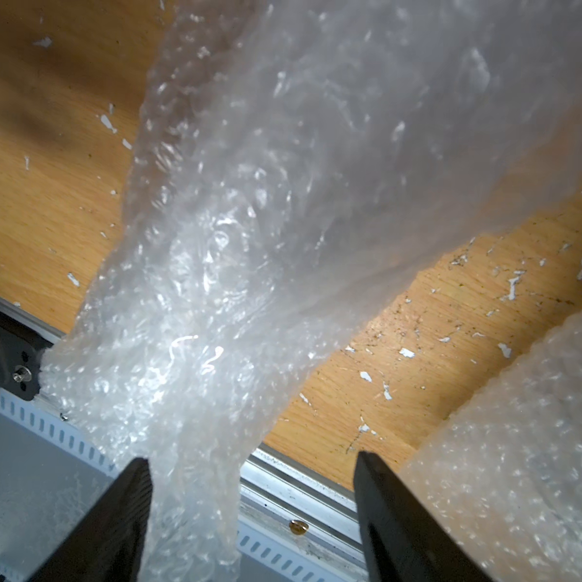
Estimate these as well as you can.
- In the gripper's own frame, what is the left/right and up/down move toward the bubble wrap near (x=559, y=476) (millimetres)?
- 121 millimetres right / 29 millimetres down
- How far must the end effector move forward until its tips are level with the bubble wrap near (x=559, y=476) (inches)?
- 0.8 inches
